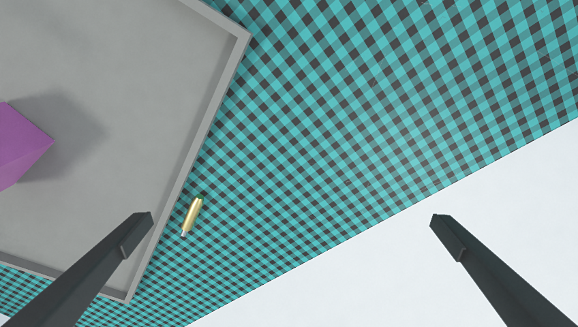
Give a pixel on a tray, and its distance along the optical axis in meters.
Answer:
(108, 121), 0.173 meters

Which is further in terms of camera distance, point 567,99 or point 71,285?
point 567,99

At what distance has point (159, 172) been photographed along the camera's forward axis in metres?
0.19

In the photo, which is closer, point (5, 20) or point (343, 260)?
point (5, 20)

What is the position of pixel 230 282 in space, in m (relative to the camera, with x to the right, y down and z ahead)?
(-0.062, 0.127, 0.261)

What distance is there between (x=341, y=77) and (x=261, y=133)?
2.64 inches

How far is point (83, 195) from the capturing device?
206 millimetres

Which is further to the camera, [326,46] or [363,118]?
[363,118]

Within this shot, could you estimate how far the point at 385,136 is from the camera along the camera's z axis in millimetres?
177

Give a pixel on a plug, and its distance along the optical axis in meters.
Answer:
(192, 214), 0.204 meters

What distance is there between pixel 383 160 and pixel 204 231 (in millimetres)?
169

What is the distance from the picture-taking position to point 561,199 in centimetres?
20.2

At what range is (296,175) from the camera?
0.20m

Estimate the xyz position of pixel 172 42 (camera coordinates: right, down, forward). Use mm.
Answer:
(-70, -73, 148)

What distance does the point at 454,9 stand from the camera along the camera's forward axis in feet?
0.46

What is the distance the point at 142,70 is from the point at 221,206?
117mm

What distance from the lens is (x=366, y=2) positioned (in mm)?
138

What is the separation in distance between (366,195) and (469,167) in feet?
0.26

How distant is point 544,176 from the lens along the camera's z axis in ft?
0.63
